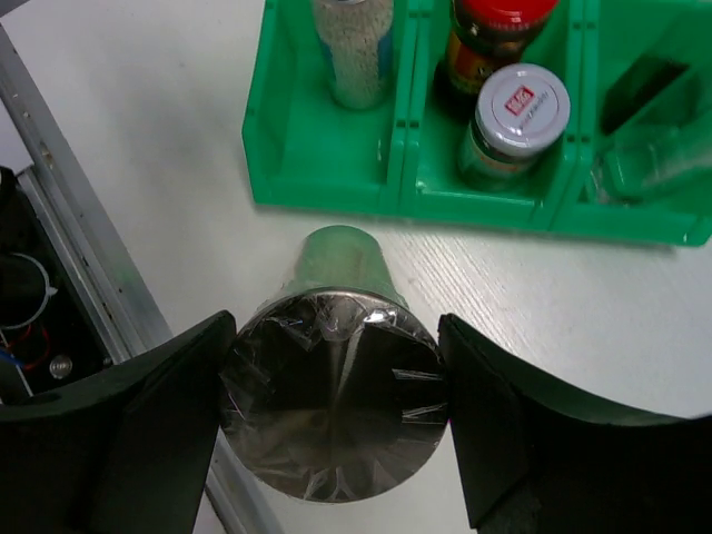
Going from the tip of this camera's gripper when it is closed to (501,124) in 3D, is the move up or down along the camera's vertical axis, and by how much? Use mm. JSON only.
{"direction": "up", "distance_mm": 116}

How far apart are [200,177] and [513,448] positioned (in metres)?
0.385

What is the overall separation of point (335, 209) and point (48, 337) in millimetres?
277

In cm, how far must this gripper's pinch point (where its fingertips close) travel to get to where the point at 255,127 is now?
22.3

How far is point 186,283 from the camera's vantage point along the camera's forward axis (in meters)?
0.389

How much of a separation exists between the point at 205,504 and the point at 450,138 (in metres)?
0.378

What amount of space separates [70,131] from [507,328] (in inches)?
17.61

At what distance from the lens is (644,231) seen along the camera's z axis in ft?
1.100

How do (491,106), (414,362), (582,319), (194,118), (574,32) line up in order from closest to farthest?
(414,362), (491,106), (574,32), (582,319), (194,118)

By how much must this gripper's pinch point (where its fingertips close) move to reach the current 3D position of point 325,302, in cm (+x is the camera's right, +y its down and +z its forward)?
(-0.2, -0.9, -3.5)

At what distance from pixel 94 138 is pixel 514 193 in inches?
15.45

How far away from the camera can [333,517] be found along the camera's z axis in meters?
0.355

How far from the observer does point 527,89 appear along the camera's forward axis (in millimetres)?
290

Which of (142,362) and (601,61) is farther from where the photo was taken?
(601,61)

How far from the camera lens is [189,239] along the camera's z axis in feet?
1.295

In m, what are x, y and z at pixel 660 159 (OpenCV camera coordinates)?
(0.231, -0.087, 0.328)

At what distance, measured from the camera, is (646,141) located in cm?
34.5

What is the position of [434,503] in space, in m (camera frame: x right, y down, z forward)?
(0.063, 0.187, 0.351)

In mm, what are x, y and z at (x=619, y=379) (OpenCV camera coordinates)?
(217, 88, 356)

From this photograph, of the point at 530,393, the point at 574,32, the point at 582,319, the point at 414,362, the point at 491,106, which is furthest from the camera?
the point at 582,319

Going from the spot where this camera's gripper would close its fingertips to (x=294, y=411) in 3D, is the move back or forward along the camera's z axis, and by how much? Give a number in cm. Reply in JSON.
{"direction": "back", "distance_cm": 3.3}

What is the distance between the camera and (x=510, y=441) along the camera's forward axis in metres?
0.082

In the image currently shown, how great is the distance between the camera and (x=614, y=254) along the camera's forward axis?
1.213 ft

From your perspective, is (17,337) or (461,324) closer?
(461,324)

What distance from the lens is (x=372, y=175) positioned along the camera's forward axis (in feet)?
1.269

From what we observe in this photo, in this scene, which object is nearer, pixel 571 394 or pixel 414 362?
pixel 571 394

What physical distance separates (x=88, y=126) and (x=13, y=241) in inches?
5.03
